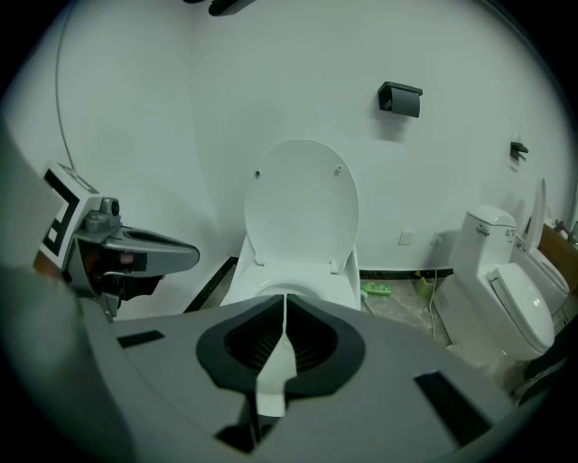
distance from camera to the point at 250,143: 63.7 cm
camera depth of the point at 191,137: 64.7 cm
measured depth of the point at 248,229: 47.4 cm
